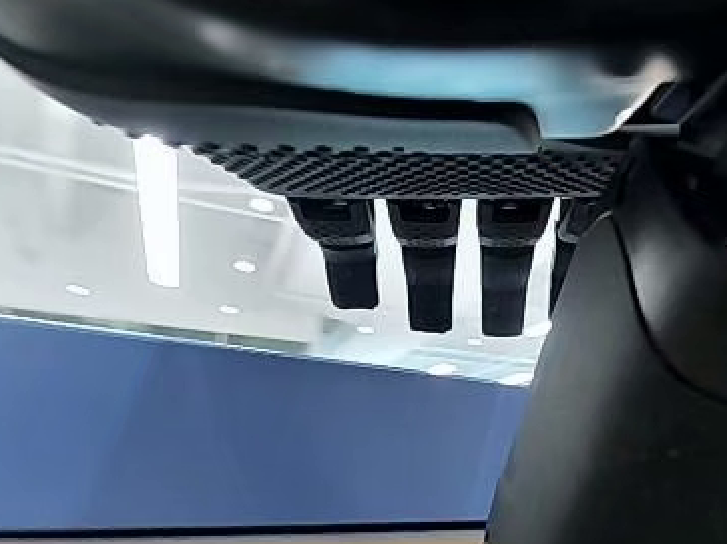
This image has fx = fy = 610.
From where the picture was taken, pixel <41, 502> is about 16.0 cm away.
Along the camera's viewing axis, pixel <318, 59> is 5.7 cm out.
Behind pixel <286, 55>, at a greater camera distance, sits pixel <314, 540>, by 12.0 cm.
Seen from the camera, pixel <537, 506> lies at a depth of 6.9 cm.
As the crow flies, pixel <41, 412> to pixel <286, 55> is 13.8 cm.
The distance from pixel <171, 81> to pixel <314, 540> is 15.0 cm.
